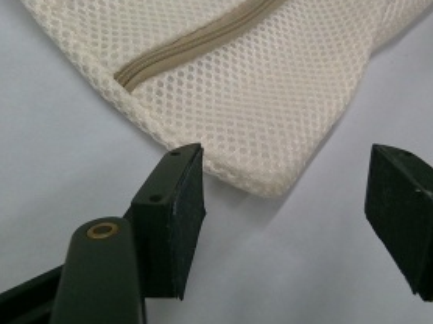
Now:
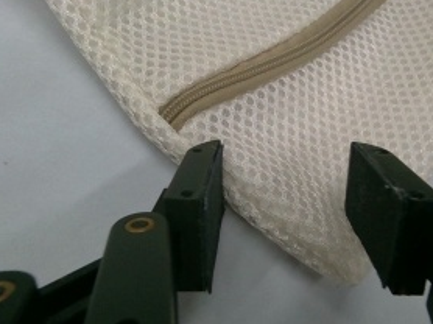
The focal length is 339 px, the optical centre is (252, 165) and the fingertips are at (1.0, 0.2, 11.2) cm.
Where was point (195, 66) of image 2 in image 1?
[142, 40]
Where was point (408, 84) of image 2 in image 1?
[321, 53]
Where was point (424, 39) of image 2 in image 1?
[332, 17]
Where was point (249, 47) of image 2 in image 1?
[188, 25]
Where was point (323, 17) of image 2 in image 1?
out of view
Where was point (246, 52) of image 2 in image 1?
[185, 29]
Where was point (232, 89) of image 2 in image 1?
[175, 59]
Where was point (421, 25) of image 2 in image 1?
[330, 6]
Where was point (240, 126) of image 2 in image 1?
[182, 89]
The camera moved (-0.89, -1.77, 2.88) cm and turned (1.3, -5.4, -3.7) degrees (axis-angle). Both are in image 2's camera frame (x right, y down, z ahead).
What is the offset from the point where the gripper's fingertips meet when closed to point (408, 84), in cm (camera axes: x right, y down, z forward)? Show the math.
Same point in image 1: (321, 53)
Lens distortion: small
With the camera's turn undone = (321, 53) rotated by (-1.3, 5.4, 3.7) degrees = (361, 65)
Disparity in x = 361 - 408 = -47 px
Pixels from centre = 361 - 252 = 109 px
Depth = (focal length · move right - pixels from centre · move ahead) / disparity = (339 · (-0.89) - 109 · 2.88) / (-47) = (-301.71 - 313.92) / (-47) = -615.63 / (-47) = 13.1 cm
Right of the camera = (x - centre x) · depth / focal length = (408 - 252) · 13.1 / 339 = 6.0 cm
Down from the camera = (y - centre y) · depth / focal length = (84 - 165) · 13.1 / 339 = -3.1 cm
From the fingertips = (right, down, depth) - fingertips = (6.0, -3.1, 13.1) - (1.0, 0.2, 11.2) = (5.0, -3.3, 1.9) cm
Is that point where the fingertips would close? no
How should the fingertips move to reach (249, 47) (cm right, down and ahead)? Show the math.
Same point in image 1: (188, 25)
Lens distortion: small
With the camera's turn undone = (188, 25) rotated by (-1.3, 5.4, 3.7) degrees = (230, 33)
Disparity in x = 230 - 249 = -19 px
Pixels from centre = 230 - 252 = -22 px
Depth = (focal length · move right - pixels from centre · move ahead) / disparity = (339 · (-0.89) - (-22) · 2.88) / (-19) = (-301.71 - (-63.36)) / (-19) = -238.35 / (-19) = 12.5 cm
Right of the camera = (x - centre x) · depth / focal length = (249 - 252) · 12.5 / 339 = -0.1 cm
Down from the camera = (y - centre y) · depth / focal length = (47 - 165) · 12.5 / 339 = -4.4 cm
From the fingertips = (right, down, depth) - fingertips = (-0.1, -4.4, 12.5) - (1.0, 0.2, 11.2) = (-1.1, -4.6, 1.3) cm
Is that point where the fingertips would close? no
